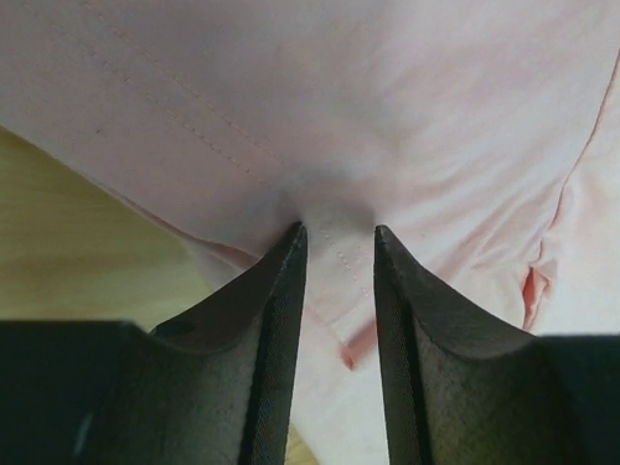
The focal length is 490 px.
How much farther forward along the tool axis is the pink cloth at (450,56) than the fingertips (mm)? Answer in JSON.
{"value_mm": 44}
